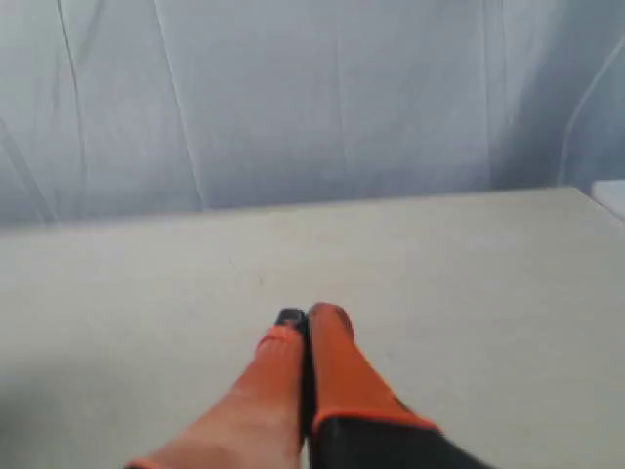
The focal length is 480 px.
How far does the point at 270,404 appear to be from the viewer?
7.4 cm

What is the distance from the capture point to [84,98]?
0.734 m

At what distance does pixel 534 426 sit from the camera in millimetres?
342

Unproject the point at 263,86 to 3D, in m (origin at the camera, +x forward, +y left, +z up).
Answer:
(0.709, 0.071, 0.188)

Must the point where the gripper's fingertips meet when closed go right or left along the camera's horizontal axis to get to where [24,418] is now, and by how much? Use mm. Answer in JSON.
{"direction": "left", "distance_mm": 234}

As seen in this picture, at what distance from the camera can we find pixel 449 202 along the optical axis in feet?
2.252

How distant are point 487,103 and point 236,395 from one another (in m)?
0.712

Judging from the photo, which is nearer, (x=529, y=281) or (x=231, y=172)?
(x=529, y=281)

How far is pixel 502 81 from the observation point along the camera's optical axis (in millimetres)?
693

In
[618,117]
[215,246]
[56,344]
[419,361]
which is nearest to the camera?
[419,361]

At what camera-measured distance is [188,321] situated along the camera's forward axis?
0.490 m

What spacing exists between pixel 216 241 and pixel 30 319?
0.738 feet

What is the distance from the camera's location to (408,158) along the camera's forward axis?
29.48 inches

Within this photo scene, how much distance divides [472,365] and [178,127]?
548 millimetres

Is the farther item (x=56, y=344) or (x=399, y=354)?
(x=56, y=344)

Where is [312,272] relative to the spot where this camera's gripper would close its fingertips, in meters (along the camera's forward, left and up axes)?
(0.431, -0.002, -0.034)

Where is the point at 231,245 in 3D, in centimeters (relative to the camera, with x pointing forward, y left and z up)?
(62.6, 10.3, -4.1)

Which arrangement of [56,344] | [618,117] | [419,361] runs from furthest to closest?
1. [618,117]
2. [56,344]
3. [419,361]

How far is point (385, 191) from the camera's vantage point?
775mm

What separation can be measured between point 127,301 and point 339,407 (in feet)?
1.666

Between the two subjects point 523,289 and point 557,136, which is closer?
point 523,289

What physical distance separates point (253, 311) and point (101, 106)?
44.3 cm

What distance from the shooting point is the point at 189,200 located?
0.801 m

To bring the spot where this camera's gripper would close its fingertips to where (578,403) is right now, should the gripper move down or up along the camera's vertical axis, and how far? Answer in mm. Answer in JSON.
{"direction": "down", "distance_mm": 107}

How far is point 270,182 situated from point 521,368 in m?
0.486

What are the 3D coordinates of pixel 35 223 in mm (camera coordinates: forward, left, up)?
(846, 479, -16)

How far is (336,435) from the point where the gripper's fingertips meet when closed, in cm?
5.4
